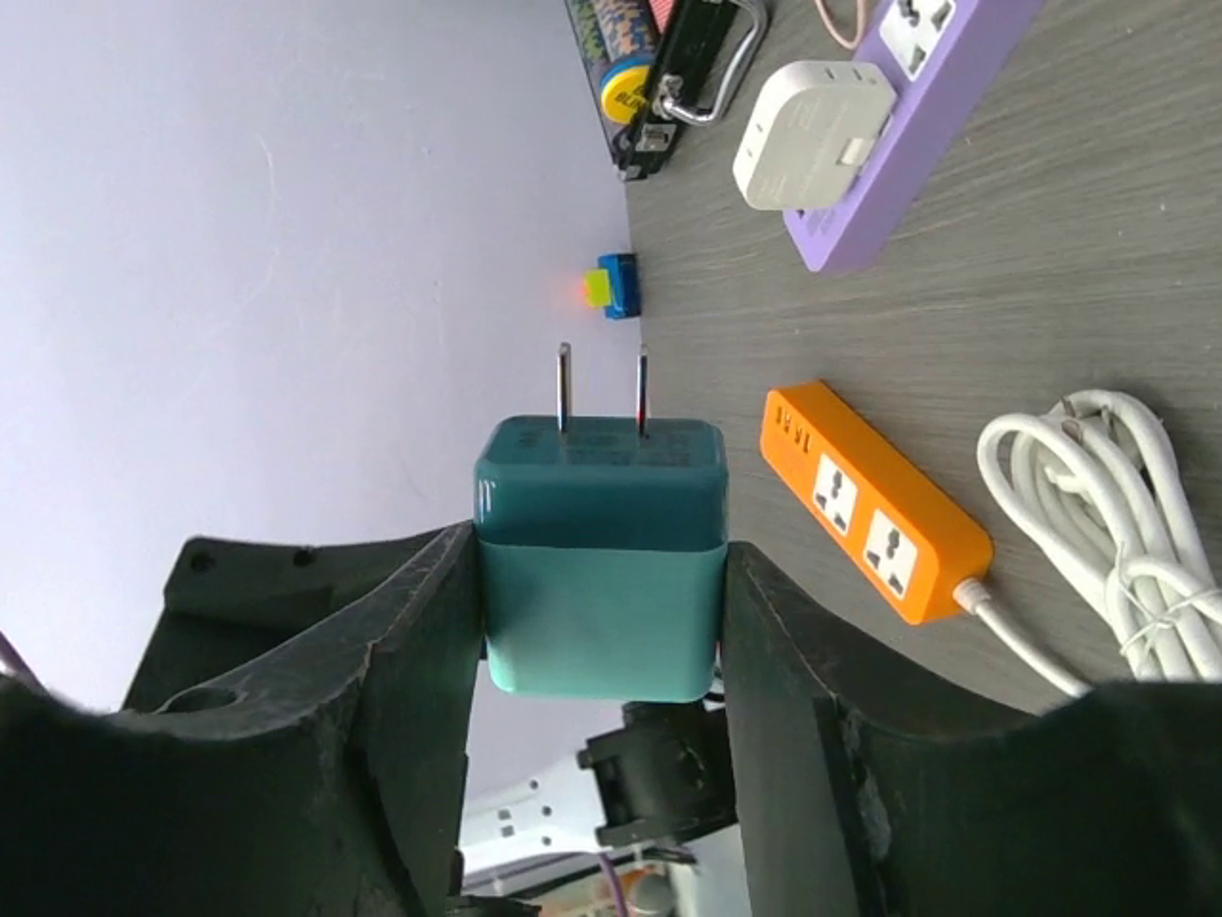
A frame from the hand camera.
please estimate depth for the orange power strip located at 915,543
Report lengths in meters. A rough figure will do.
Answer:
0.38
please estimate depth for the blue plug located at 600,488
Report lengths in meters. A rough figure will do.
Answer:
0.13
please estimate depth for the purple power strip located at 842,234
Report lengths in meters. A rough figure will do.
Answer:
0.39
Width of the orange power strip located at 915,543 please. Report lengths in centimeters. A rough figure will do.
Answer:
6
